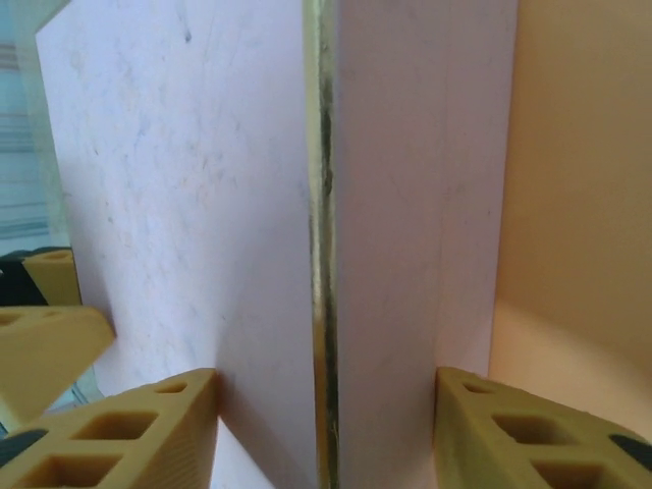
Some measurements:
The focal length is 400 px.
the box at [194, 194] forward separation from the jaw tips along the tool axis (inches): 0.5
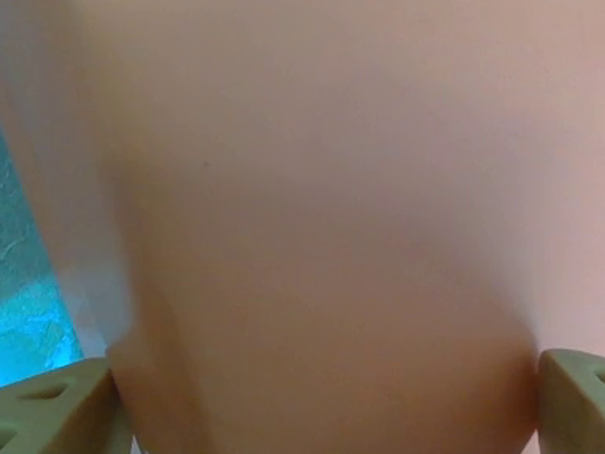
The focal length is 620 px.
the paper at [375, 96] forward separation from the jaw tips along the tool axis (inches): 0.9
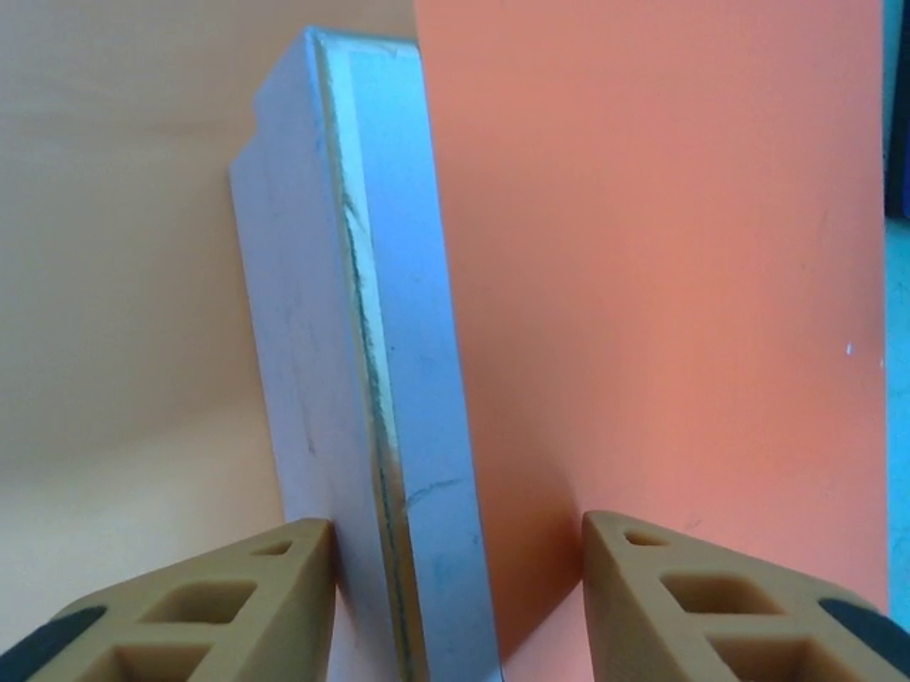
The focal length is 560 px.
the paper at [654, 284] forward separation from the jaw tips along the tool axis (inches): 0.9
